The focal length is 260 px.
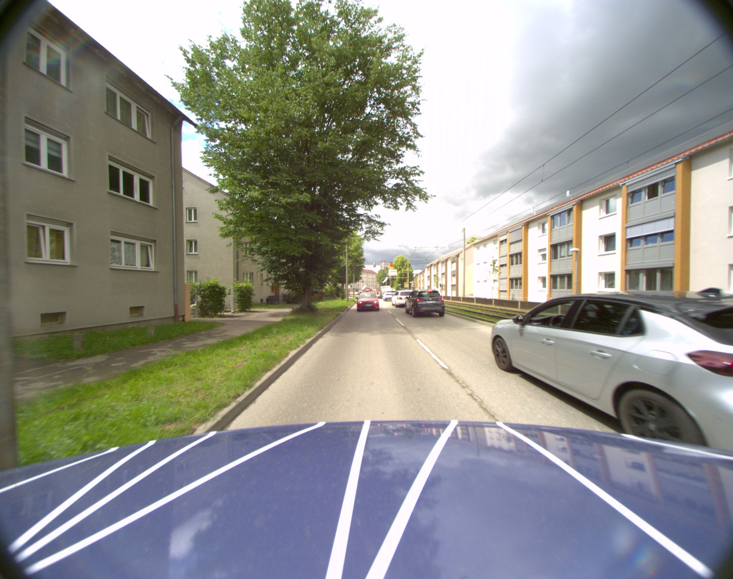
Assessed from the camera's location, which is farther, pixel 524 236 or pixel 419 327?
pixel 524 236

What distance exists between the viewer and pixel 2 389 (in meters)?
4.27

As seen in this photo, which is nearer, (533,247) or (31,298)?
(31,298)

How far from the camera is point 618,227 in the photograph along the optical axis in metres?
17.2

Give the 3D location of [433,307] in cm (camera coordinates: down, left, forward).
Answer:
(77, -344, 1349)

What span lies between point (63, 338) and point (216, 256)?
14.5 metres

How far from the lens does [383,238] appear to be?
17.7 metres

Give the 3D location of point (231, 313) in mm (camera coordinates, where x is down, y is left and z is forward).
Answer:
(1381, 8991, 17008)

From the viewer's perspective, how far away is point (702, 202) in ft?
42.1

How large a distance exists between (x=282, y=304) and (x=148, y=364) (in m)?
21.2

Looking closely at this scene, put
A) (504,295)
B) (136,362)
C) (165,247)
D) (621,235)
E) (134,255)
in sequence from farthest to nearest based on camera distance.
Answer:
(504,295) > (621,235) > (165,247) > (134,255) > (136,362)

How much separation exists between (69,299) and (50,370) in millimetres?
3637

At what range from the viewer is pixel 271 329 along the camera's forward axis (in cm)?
968

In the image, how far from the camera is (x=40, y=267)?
23.4ft

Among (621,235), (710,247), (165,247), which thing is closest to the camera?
(165,247)

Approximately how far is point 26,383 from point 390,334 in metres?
8.92

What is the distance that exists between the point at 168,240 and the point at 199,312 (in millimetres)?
4667

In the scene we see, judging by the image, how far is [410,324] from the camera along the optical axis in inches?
511

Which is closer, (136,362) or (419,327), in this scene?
(136,362)

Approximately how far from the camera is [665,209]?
556 inches

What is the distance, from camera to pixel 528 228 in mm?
26650

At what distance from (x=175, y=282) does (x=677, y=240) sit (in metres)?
24.8

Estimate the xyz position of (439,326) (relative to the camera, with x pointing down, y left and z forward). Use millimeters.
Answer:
(1576, -3293, 11806)
